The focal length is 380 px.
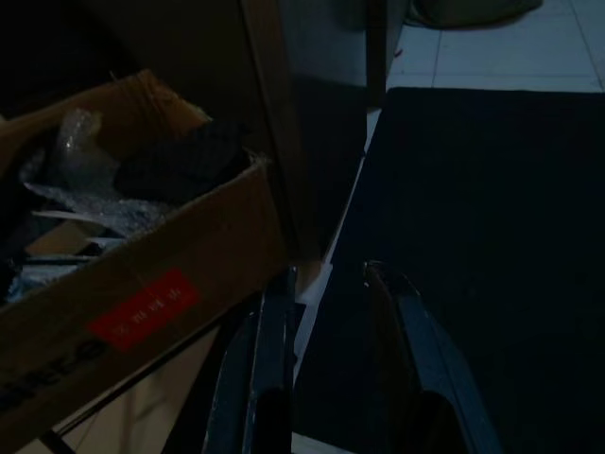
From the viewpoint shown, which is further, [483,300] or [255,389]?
[483,300]

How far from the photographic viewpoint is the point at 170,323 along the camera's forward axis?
43.0 centimetres

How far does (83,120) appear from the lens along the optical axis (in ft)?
1.543

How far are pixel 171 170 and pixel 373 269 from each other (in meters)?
0.354

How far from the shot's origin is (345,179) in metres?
1.029

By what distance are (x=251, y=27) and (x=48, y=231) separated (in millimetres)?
379

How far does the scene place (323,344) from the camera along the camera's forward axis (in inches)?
32.05

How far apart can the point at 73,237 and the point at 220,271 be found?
6.66 inches

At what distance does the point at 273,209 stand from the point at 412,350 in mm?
365

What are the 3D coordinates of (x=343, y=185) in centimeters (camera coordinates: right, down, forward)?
(10.8, -9.6, 101.8)

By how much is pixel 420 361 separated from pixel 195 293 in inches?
15.20

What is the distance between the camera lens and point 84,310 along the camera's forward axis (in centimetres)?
34.2

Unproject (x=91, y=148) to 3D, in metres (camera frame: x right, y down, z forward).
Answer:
(-0.266, -0.092, 0.479)

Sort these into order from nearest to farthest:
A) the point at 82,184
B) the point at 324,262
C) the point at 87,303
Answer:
the point at 87,303 < the point at 82,184 < the point at 324,262

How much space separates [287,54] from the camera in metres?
0.566

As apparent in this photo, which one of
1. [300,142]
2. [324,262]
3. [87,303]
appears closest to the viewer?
[87,303]

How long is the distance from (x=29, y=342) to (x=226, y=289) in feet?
0.638

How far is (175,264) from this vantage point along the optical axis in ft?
1.239

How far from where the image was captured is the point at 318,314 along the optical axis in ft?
2.820

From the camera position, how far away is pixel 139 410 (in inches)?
32.89

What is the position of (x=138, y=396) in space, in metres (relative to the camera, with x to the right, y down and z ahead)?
(-0.369, 0.392, 0.856)

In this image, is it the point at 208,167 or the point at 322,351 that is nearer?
the point at 208,167

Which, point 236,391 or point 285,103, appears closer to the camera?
point 236,391
